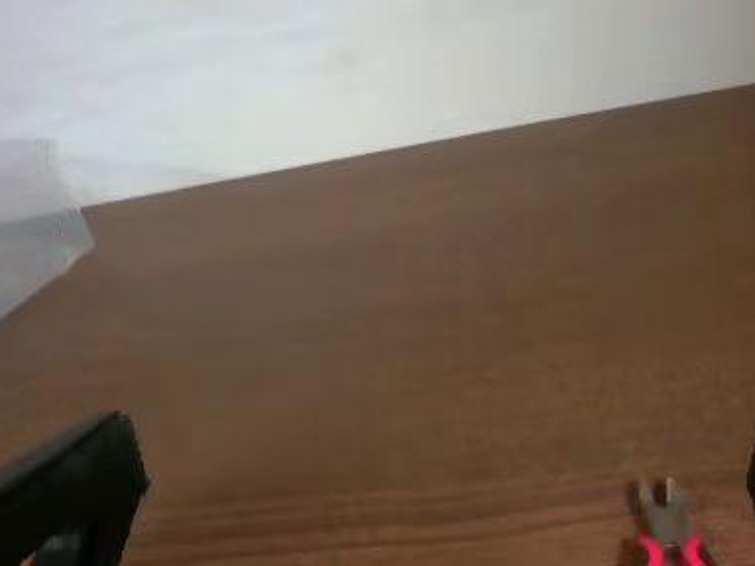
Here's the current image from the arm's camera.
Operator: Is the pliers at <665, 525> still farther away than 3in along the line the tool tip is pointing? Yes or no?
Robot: Yes.
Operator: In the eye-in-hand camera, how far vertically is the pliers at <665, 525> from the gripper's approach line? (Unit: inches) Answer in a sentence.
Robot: The tool-frame vertical offset from the gripper line to the pliers at <665, 525> comes out to 5.7in down.
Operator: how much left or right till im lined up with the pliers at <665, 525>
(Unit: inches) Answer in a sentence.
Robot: Measured sideways from the fingers, the position of the pliers at <665, 525> is 3.5in right.
